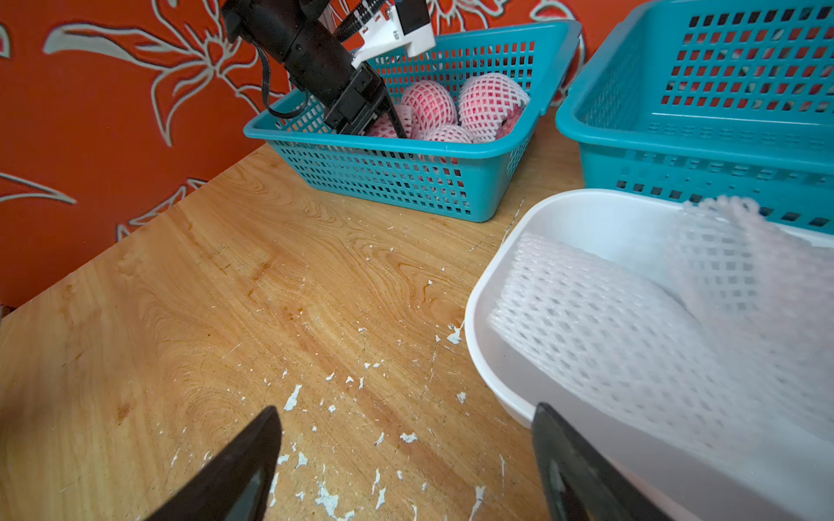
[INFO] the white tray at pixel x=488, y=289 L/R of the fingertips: Right.
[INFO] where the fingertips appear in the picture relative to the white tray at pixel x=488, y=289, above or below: Below.
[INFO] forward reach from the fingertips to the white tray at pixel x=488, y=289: 9.4 cm.
